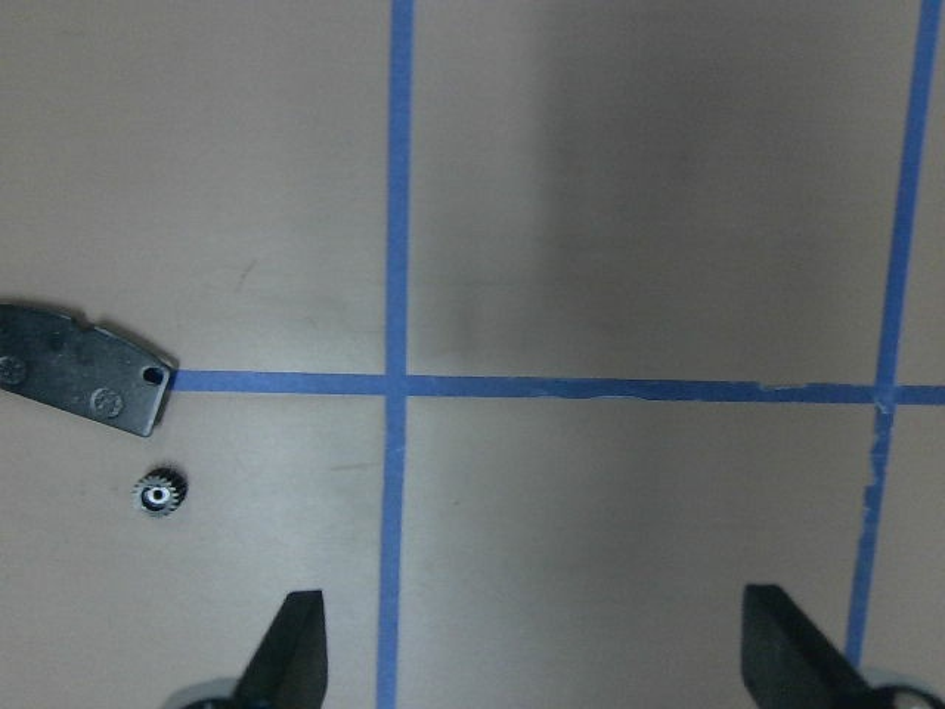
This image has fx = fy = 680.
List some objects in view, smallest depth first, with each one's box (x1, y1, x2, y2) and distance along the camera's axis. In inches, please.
black metal plate: [0, 304, 173, 437], 12.2 in
small black gear: [133, 467, 188, 517], 12.8 in

